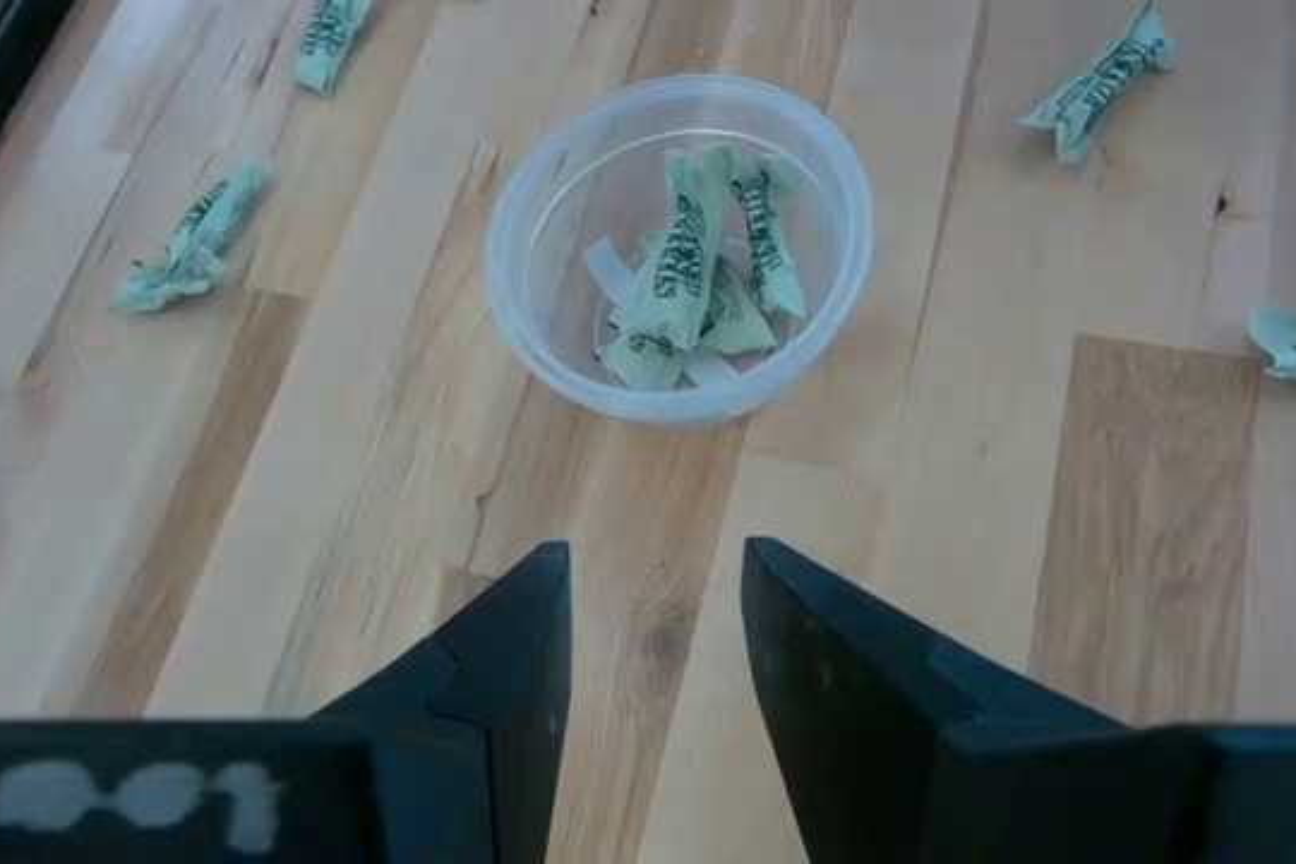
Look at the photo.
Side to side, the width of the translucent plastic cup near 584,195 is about 10.6 centimetres.
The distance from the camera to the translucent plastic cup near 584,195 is 24.8 centimetres.
